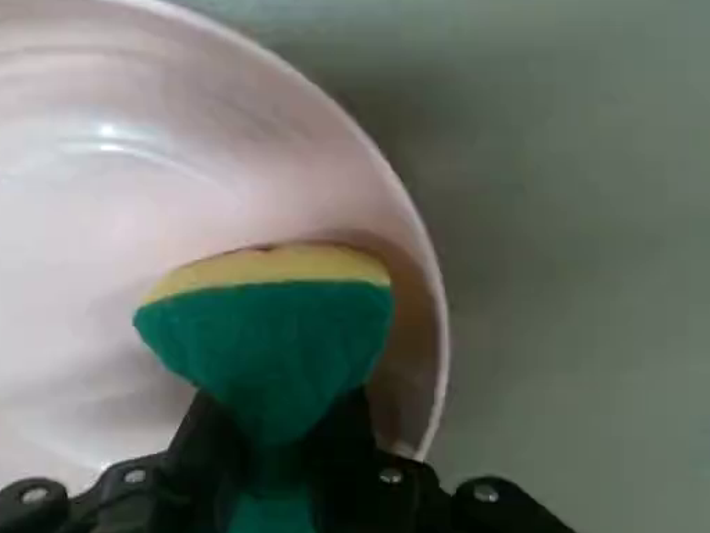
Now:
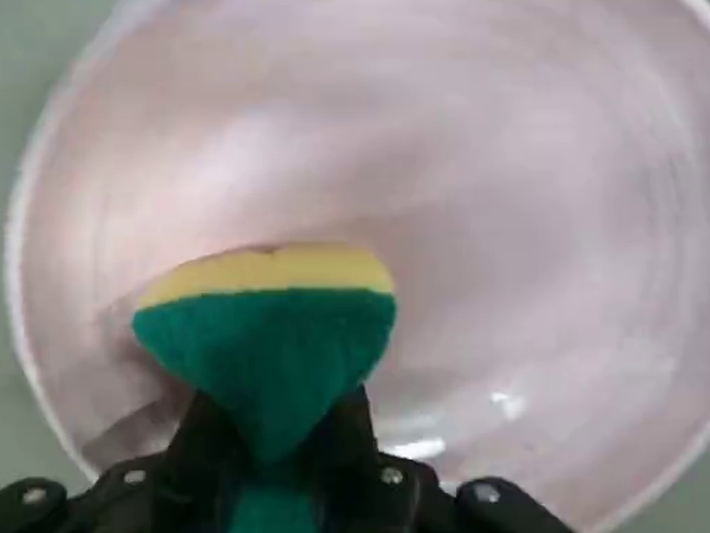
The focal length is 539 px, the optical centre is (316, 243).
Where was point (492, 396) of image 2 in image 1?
hidden
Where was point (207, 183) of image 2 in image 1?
out of view
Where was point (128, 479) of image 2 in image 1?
on the gripper
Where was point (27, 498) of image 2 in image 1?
on the gripper
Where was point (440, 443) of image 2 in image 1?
hidden
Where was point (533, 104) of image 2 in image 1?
[245, 177]
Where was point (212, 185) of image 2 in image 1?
out of view
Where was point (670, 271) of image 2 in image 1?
hidden
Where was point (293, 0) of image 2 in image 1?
[9, 49]
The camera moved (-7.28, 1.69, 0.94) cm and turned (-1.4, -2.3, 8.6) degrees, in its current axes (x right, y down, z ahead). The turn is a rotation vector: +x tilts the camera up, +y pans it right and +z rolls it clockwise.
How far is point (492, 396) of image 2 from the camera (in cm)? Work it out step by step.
In image 1: hidden, so can't triangulate
Estimated depth ~ 17.0 cm
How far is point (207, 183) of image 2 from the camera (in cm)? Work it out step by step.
In image 1: out of view, so can't triangulate
Estimated depth ~ 14.6 cm
